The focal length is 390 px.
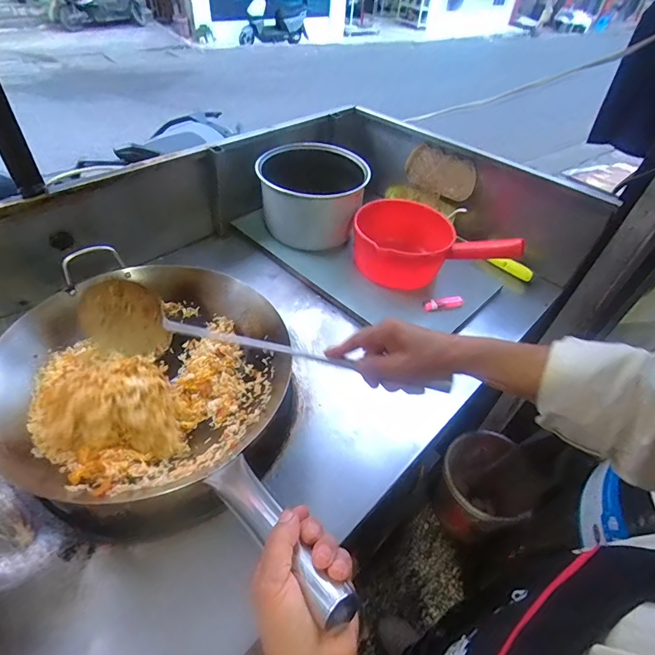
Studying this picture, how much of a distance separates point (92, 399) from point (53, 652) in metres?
0.246

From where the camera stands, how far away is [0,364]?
462 millimetres

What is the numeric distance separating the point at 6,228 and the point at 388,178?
2.530ft

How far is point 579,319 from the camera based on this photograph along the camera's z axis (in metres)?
1.056

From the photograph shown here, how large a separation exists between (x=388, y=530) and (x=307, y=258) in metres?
0.845

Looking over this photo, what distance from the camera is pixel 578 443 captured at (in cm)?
38.0

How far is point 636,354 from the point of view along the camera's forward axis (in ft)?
1.128

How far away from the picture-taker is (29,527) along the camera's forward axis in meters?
0.455

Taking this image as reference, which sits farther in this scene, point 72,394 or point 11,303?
point 11,303

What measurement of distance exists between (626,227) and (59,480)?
97.2cm

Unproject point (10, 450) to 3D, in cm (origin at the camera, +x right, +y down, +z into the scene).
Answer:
(-34.1, 13.2, 42.0)

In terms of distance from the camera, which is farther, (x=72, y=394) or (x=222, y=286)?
(x=222, y=286)

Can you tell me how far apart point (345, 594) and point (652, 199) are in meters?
0.870

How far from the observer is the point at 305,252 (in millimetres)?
799

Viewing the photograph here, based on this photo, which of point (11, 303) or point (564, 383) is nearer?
point (564, 383)

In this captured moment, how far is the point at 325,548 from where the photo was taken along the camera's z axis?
0.969 feet

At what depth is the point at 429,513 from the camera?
1.249m

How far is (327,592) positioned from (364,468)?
264 millimetres

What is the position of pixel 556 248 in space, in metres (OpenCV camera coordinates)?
(0.513, -0.178, 0.876)

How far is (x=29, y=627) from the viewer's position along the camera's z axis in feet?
1.287

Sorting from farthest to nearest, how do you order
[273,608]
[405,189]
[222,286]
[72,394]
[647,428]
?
[405,189] > [222,286] > [72,394] > [647,428] > [273,608]

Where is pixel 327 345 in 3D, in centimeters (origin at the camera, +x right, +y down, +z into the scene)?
(0.0, 3.0, 67.6)

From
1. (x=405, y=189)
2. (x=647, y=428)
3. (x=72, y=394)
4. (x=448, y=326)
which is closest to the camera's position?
(x=647, y=428)
